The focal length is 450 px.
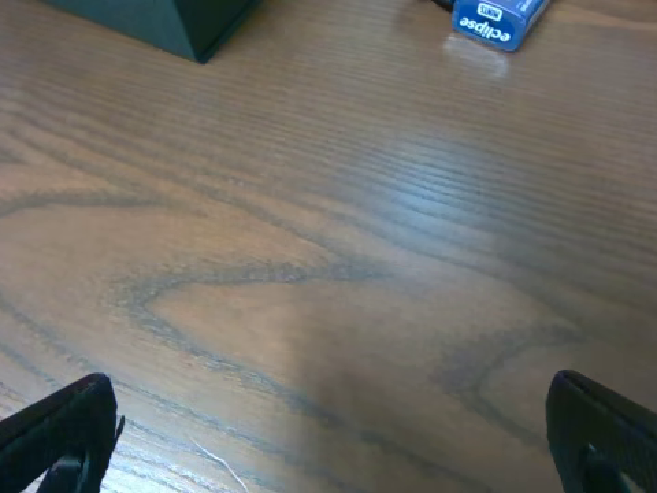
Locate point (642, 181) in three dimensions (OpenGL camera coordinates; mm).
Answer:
(147, 30, -206)

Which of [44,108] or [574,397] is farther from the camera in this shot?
[44,108]

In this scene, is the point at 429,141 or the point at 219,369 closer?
the point at 219,369

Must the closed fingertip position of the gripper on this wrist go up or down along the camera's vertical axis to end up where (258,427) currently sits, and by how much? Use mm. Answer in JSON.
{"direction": "down", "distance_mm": 34}

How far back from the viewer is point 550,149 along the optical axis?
8.48 inches

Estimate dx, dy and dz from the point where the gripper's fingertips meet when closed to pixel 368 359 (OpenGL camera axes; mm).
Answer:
(17, -10, -82)

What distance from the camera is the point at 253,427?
167 millimetres

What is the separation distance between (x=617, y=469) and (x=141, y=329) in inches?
6.62

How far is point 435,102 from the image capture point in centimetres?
23.0

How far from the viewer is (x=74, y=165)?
22.2 cm

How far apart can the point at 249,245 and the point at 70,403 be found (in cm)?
12.4

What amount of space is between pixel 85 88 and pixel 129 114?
0.035 m

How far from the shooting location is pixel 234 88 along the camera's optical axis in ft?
0.786

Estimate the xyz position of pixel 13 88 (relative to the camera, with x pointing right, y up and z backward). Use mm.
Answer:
(-178, 89, -246)

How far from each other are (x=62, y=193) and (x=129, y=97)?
0.064m

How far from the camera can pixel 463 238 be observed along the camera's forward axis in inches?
7.76

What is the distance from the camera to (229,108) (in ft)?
0.766

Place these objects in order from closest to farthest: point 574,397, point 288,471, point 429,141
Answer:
point 574,397 < point 288,471 < point 429,141

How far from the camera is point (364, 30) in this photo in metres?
0.255

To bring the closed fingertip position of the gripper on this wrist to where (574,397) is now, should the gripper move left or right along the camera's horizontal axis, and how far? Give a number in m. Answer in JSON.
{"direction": "right", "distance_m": 0.049}

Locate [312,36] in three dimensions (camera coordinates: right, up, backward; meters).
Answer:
(-0.009, 0.121, -0.254)

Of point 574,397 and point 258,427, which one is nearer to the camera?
point 574,397

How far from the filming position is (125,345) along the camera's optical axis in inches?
7.17

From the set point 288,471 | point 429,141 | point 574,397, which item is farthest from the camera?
point 429,141

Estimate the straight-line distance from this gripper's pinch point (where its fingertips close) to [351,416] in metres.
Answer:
0.079

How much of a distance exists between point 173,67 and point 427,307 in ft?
0.625

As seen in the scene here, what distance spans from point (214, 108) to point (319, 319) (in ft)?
0.419
